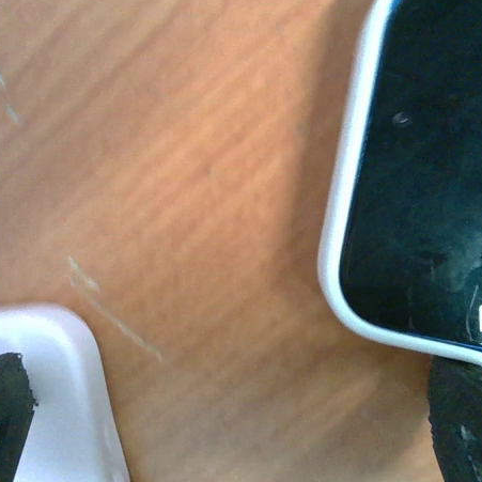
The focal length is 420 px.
[INFO] left or right from the fingertips to the phone: right
[INFO] Camera frame vertical offset sign from the gripper's centerline for the phone: up
